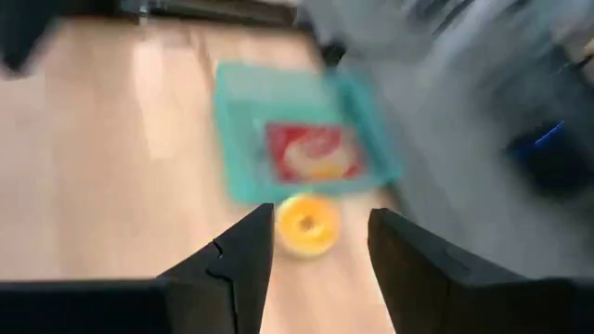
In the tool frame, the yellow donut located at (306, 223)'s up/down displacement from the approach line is 150 millimeters down.
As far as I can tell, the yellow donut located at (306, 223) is 387 millimeters from the camera.
